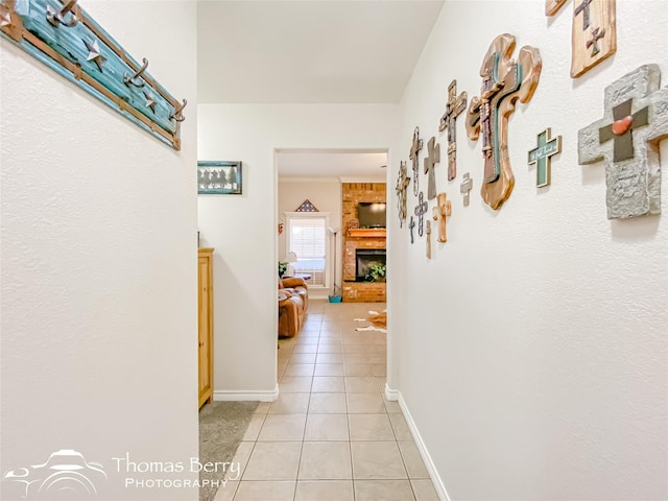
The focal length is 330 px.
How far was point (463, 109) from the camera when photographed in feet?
4.50

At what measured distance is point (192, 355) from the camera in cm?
136

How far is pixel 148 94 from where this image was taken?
100 cm

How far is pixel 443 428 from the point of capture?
163 centimetres

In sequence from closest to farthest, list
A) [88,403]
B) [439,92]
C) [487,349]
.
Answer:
[88,403] → [487,349] → [439,92]

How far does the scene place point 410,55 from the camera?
2.06 meters

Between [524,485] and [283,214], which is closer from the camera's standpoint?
[524,485]

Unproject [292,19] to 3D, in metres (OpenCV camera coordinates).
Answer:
(-0.22, -1.22, 1.73)

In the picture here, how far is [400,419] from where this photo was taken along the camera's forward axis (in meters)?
2.42

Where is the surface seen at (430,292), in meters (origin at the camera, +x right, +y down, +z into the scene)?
(0.54, 0.24, 1.84)

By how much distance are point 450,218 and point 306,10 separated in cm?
127

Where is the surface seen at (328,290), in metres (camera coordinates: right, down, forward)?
(-0.13, 0.92, 7.53)

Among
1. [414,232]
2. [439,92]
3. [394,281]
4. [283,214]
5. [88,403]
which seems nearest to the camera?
[88,403]

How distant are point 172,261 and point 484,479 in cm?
137

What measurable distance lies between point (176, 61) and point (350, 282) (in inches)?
246

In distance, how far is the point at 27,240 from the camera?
602 mm

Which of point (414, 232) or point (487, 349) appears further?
point (414, 232)

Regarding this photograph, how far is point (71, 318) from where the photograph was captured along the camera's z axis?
71 cm

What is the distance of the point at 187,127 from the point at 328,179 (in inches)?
245

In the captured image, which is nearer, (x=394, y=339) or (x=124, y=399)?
(x=124, y=399)

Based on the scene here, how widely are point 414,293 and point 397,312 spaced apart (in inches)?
23.4

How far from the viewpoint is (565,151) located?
779 mm

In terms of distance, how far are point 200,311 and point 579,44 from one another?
2555 millimetres
